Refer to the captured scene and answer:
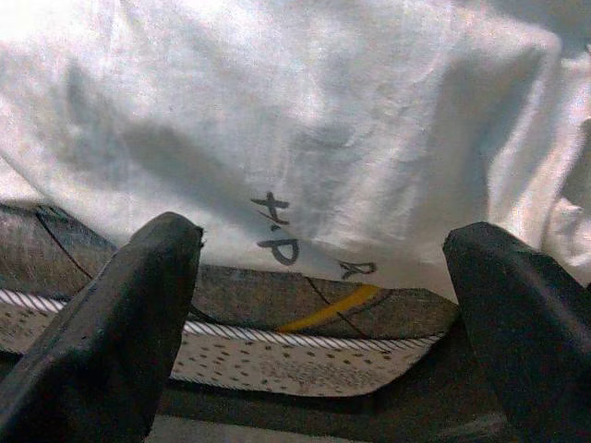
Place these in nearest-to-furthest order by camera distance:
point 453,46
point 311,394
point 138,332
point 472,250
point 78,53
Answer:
point 138,332, point 472,250, point 453,46, point 78,53, point 311,394

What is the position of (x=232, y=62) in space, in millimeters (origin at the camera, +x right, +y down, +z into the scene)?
(-24, -60, 145)

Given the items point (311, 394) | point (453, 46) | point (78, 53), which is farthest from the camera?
point (311, 394)

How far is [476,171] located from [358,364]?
0.630ft

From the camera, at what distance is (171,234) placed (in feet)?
0.276

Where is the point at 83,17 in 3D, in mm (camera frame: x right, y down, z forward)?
(-87, -83, 156)

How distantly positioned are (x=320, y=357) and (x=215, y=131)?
18.8cm

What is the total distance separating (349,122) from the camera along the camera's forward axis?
0.462 feet

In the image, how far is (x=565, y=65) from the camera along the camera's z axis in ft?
0.431

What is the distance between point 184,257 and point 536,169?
12.6 cm

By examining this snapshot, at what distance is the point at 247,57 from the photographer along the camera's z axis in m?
0.143

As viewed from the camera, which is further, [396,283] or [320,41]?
[396,283]

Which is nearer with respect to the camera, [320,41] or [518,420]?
[518,420]

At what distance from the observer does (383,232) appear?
0.524 ft

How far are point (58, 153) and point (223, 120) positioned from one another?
8.3 centimetres

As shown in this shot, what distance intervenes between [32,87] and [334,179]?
0.450ft

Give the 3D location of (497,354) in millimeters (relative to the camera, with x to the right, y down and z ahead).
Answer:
(42, 28, 78)

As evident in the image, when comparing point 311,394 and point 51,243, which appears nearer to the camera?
point 51,243

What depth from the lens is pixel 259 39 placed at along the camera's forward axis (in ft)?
0.460

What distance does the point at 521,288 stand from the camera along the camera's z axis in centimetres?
7.0

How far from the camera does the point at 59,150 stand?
174 mm

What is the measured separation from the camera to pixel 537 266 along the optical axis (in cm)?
7.1

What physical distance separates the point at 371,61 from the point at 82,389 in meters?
0.124
